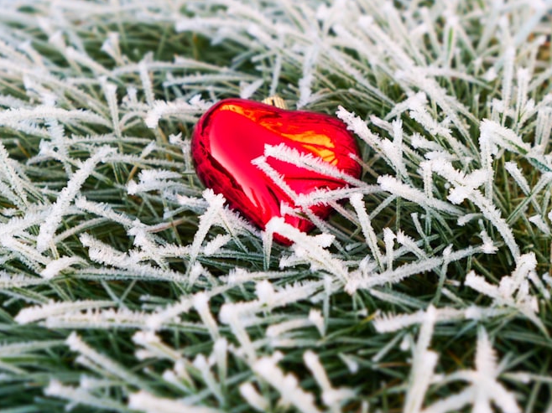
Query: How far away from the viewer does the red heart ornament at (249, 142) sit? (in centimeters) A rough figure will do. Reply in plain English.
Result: Measured from the camera, the red heart ornament at (249, 142) is 26cm away.
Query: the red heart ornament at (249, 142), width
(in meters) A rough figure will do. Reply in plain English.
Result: The width across the red heart ornament at (249, 142) works out to 0.05m.
